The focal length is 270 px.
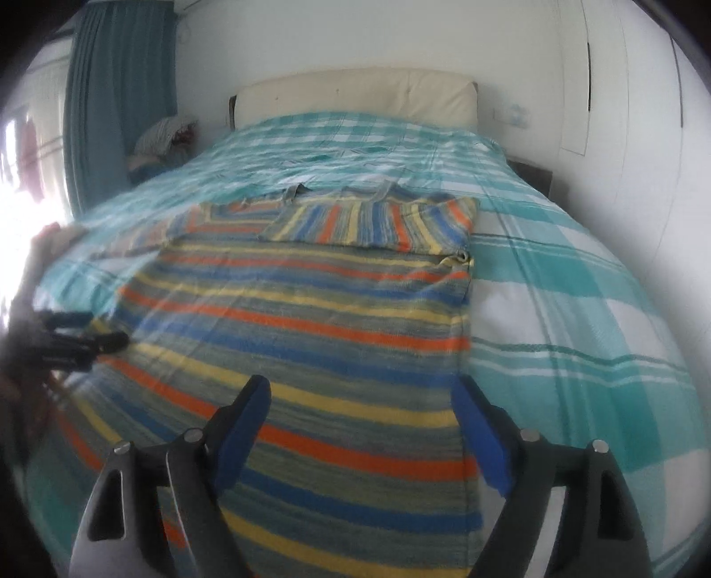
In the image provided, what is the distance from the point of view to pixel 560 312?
7.38 inches

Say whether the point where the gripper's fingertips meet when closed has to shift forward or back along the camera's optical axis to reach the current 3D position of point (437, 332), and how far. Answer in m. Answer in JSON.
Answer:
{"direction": "forward", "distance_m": 0.047}

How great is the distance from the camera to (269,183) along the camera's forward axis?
1.698ft

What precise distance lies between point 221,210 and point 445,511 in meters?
0.49

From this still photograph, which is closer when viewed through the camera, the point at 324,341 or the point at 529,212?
the point at 324,341

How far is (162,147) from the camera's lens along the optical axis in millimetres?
1441

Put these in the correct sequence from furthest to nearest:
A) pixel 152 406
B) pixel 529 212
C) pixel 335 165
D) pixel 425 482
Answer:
pixel 335 165 → pixel 529 212 → pixel 152 406 → pixel 425 482

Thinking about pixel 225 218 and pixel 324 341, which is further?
pixel 225 218

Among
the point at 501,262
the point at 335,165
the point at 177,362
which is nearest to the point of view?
the point at 177,362

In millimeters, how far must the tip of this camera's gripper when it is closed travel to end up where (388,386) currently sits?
24

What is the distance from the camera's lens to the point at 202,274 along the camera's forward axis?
248mm

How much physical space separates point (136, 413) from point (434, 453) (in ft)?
0.58

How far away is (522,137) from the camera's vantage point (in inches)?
50.76

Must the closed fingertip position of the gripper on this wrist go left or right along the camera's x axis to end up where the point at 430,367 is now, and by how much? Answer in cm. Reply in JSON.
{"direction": "right", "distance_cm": 4.1}

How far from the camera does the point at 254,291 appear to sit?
21.9 cm

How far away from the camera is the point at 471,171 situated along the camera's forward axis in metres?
0.62

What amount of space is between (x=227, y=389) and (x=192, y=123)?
2.49 metres

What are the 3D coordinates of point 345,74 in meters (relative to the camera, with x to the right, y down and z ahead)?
(-0.086, -1.373, 1.198)

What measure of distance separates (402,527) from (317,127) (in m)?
1.59

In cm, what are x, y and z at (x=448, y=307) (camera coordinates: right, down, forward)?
(6.6, 0.2, 19.5)

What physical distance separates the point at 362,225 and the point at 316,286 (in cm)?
12.4

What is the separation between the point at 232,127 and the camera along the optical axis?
5.122 feet

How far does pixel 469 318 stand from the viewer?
18.9 cm

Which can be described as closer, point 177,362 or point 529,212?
point 177,362

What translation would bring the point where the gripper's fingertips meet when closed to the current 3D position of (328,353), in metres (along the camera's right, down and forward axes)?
(-0.020, -0.006, 0.036)

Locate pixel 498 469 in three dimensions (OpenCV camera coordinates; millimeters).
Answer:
(41, 48, 62)

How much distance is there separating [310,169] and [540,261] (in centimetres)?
59.0
